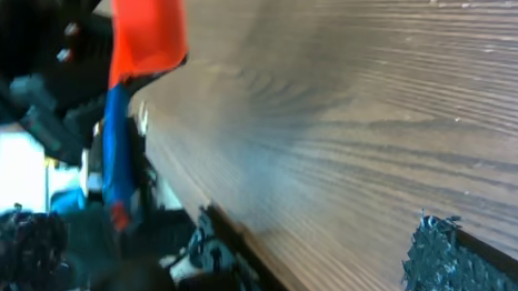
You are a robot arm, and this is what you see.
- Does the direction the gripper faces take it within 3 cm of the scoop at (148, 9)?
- no
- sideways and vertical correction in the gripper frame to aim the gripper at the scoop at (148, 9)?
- 4.4 cm left, 4.0 cm up
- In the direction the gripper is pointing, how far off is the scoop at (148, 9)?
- 9.9 cm
